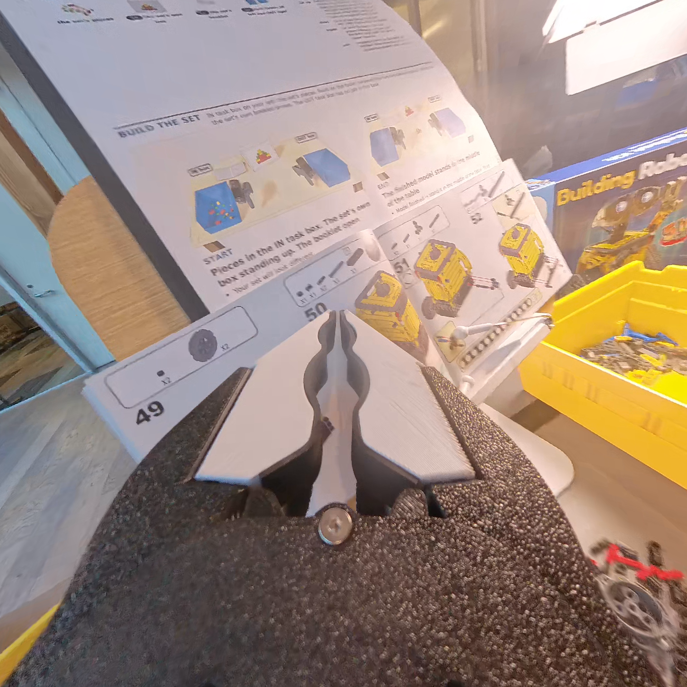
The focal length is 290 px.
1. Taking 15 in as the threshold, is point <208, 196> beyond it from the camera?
No
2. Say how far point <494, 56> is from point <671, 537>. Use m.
0.551
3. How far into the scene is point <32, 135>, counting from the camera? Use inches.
95.2
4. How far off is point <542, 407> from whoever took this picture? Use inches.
14.2
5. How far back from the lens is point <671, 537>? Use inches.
9.1
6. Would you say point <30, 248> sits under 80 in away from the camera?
No
